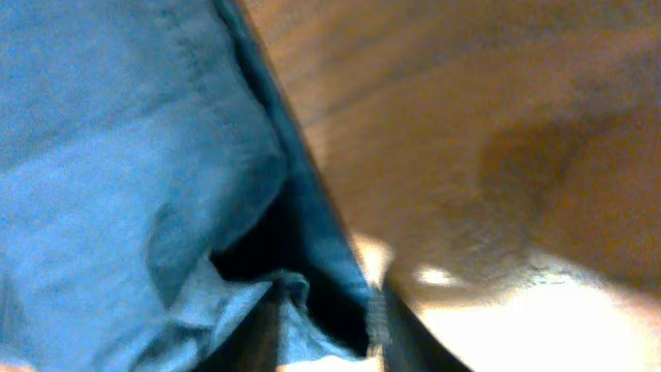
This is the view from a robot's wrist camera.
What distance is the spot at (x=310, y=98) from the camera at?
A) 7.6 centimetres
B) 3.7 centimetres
A
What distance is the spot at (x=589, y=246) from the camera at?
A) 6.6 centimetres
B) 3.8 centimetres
A
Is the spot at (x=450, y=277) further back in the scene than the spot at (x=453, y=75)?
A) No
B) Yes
B
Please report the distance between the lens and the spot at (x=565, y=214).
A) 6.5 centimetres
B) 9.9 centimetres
A
